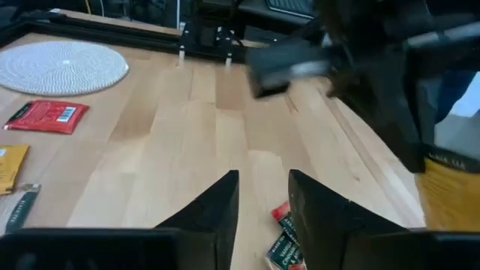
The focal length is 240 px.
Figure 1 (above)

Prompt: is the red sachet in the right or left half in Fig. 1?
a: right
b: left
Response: b

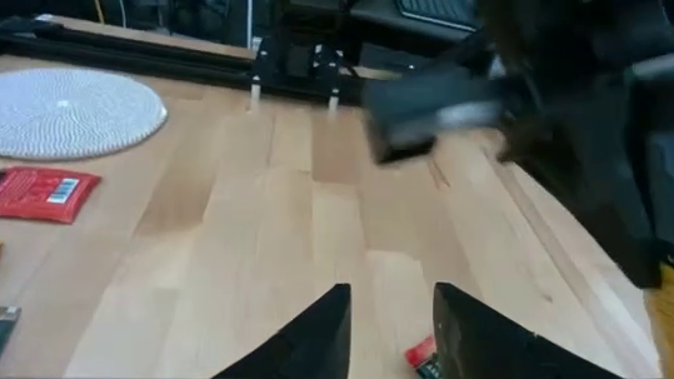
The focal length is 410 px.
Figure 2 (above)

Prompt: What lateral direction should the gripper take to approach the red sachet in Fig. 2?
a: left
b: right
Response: a

